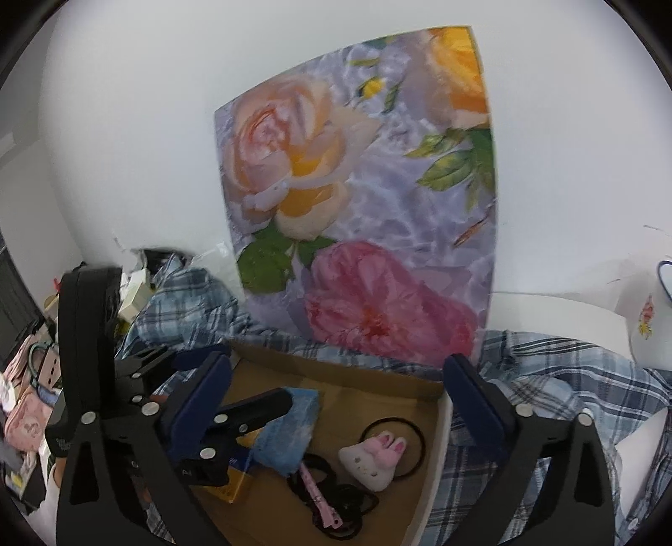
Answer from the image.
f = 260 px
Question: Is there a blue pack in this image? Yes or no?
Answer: yes

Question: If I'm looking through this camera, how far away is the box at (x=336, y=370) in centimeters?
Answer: 21.5 cm

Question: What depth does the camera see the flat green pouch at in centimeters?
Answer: flat green pouch not found

